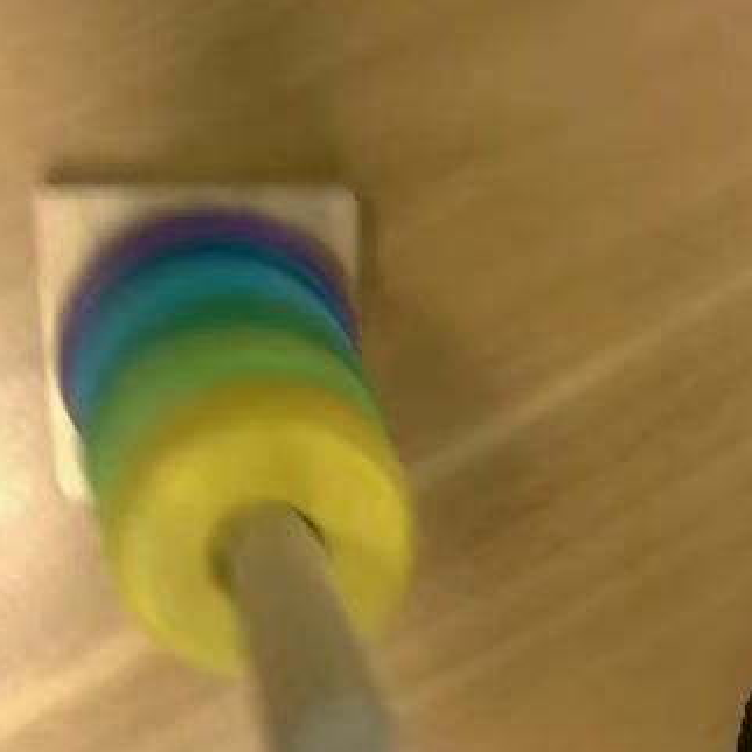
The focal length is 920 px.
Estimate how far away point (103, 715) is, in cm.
30.0
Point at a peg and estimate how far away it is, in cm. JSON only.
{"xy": [304, 669], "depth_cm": 10.2}
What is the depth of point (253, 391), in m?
0.15
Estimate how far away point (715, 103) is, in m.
0.28
